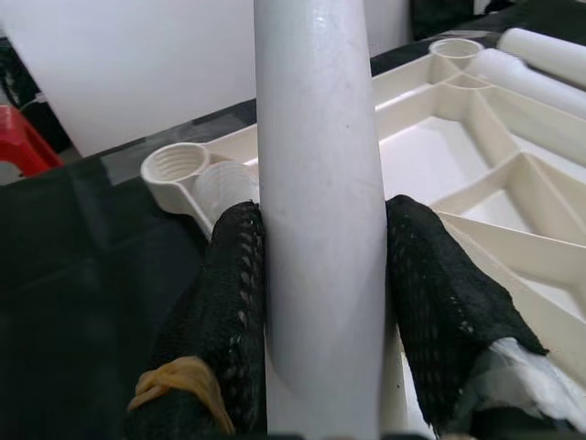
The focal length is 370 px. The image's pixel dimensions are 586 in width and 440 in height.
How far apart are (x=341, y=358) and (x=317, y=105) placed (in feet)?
0.181

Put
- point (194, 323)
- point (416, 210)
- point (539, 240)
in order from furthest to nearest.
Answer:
point (539, 240) > point (416, 210) > point (194, 323)

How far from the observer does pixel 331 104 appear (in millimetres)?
84

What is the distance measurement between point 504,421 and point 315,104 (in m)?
0.068

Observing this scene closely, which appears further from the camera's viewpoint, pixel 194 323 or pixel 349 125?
pixel 349 125

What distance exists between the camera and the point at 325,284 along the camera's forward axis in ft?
0.257

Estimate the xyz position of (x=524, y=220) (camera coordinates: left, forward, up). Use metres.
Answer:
(-0.155, 0.248, -0.002)

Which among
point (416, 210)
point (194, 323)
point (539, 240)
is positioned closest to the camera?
point (194, 323)

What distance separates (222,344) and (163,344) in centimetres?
1.1

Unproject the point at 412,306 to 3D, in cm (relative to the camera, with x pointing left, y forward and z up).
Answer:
(-2.3, 7.0, -1.7)

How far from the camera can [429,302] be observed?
0.064m

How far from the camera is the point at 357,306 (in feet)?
0.256

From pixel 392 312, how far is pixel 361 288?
0.034 ft

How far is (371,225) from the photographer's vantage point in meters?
0.082

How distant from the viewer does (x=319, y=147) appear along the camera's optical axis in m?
0.083

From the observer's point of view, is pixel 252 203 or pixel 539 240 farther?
pixel 539 240

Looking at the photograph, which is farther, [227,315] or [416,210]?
[416,210]

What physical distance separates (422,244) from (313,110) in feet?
0.124

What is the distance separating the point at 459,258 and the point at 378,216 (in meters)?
0.022

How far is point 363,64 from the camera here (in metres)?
0.090

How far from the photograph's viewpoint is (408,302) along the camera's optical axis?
0.238 feet

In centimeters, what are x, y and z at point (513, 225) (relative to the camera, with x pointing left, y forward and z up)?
(-14.6, 24.5, -0.6)

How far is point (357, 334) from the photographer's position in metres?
0.078
